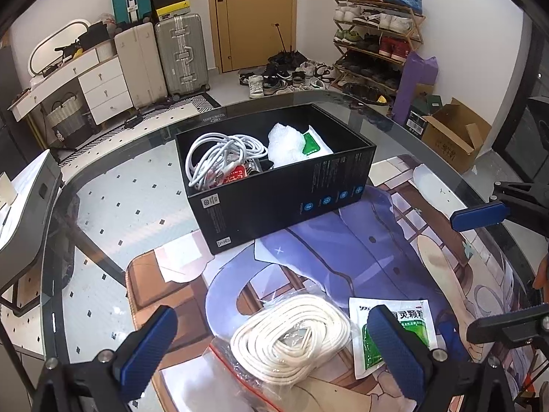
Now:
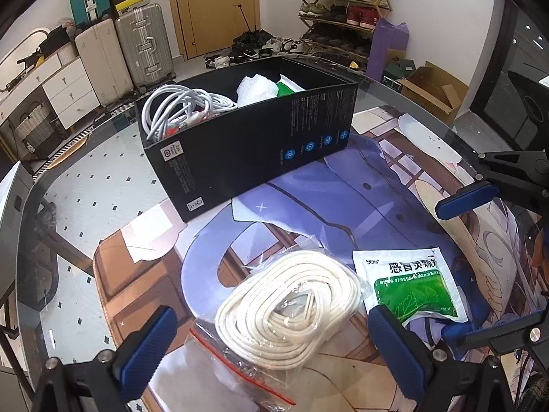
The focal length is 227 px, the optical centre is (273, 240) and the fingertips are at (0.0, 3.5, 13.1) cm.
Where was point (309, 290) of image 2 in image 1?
[308, 326]
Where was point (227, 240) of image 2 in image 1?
[247, 276]
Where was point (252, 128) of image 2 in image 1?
[278, 186]
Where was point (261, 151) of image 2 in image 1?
[284, 204]
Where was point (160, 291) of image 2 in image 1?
[186, 310]
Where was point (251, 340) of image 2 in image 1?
[257, 359]
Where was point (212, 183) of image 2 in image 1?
[240, 226]
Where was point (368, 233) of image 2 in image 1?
[365, 282]
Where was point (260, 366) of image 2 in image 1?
[261, 380]
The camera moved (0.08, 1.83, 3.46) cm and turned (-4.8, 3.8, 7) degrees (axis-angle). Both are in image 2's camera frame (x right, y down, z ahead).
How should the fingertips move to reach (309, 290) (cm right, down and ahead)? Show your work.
Same point in image 1: (308, 326)
Lens distortion: too large to triangulate
Depth ≈ 13.2 cm
Right of the camera = (x − centre x) × depth / focal length = (309 − 273) × 13.2 / 227 = 2.1 cm
Down from the camera = (y − centre y) × depth / focal length = (290 − 240) × 13.2 / 227 = 2.9 cm
From the fingertips = (right, down, depth) − fingertips = (2.1, 2.9, 13.2) − (0.0, 3.5, 13.1) = (2.1, -0.6, 0.1) cm
Between the fingers? maybe
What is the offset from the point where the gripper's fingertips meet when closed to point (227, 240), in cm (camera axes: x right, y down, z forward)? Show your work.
Same point in image 1: (247, 276)
Lens distortion: small
Corrected for the turn = (247, 276) rotated by (4.8, -3.8, -7) degrees = (235, 261)
Disparity in y = 261 − 240 = 21 px
Pixels from centre = 261 − 240 = 21 px
Depth = (focal length × move down − pixels from centre × move ahead) / disparity = (227 × 1.83 − 21 × 3.46) / 21 = (415.41 − 72.66) / 21 = 342.75 / 21 = 16.3 cm
Right of the camera = (x − centre x) × depth / focal length = (227 − 273) × 16.3 / 227 = -3.3 cm
Down from the camera = (y − centre y) × depth / focal length = (240 − 240) × 16.3 / 227 = 0.0 cm
From the fingertips = (right, down, depth) − fingertips = (-3.3, 0.0, 16.3) − (0.0, 3.5, 13.1) = (-3.3, -3.5, 3.2) cm
Between the fingers? no
